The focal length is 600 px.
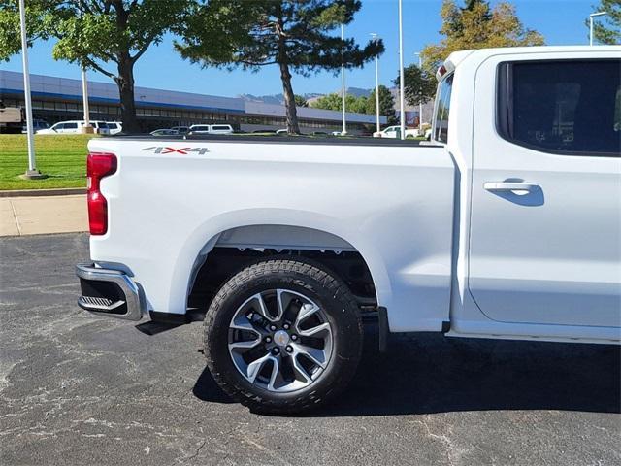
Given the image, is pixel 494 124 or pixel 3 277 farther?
pixel 3 277

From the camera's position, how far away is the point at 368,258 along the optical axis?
10.5ft

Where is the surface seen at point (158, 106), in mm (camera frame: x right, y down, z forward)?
(-18260, -15226, 71938)

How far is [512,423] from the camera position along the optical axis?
10.8 feet

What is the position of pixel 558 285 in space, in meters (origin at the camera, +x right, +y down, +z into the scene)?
(1.28, 0.27, 3.09)

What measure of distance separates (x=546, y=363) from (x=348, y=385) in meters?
1.56

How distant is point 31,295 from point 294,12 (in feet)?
105

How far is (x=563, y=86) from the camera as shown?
10.5 feet

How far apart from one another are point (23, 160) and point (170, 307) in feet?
65.2

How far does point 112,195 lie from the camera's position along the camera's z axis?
3334mm

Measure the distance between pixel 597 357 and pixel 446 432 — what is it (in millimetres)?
1746

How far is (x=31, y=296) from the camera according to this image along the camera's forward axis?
5.95 m

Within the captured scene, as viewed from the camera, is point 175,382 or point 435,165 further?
point 175,382

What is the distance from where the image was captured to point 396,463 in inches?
115

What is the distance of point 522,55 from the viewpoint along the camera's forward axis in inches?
125

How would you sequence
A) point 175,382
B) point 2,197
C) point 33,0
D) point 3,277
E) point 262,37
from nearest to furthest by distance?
1. point 175,382
2. point 3,277
3. point 2,197
4. point 33,0
5. point 262,37

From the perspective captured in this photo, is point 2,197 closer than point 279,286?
No

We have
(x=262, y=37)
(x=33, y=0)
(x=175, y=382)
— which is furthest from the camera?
(x=262, y=37)

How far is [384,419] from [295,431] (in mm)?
512

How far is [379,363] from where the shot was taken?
4.22 m

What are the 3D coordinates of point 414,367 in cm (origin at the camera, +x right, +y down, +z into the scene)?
(72, 93, 416)

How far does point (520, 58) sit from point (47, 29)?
18.8 m

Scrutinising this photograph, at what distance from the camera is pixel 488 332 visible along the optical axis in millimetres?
3217
